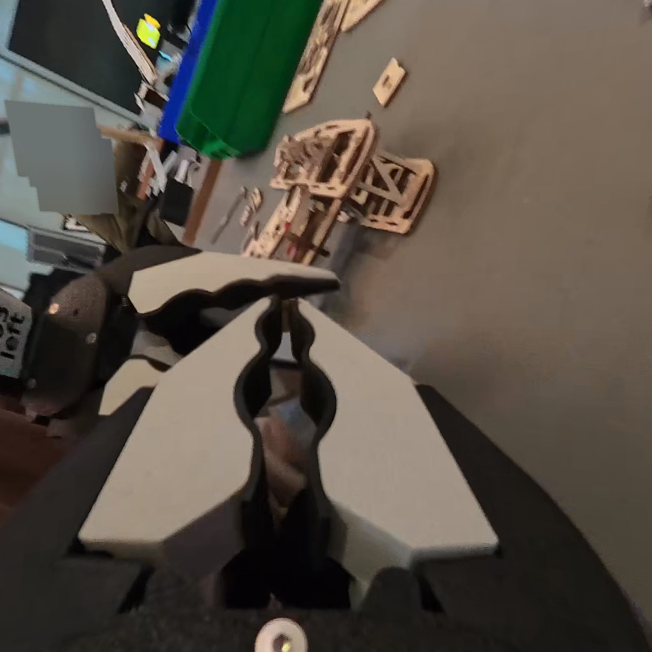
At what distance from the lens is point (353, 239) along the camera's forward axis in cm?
29.1

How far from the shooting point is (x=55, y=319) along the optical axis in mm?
209

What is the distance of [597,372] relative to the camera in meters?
0.135

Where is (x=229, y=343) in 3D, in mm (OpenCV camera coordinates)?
(-25, 5, 108)

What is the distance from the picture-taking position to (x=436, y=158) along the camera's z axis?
24.0cm

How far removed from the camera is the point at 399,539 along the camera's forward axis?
64 mm

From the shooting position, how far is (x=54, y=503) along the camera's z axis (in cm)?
6.6

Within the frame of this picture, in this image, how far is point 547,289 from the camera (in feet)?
0.520

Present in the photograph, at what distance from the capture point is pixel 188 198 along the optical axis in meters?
0.944

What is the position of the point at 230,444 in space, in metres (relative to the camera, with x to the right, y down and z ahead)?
(-0.018, 0.022, 0.079)

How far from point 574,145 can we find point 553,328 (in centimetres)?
7.0

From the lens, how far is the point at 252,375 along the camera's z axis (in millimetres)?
100

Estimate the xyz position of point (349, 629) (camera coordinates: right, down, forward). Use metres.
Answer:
(0.002, 0.036, 0.050)
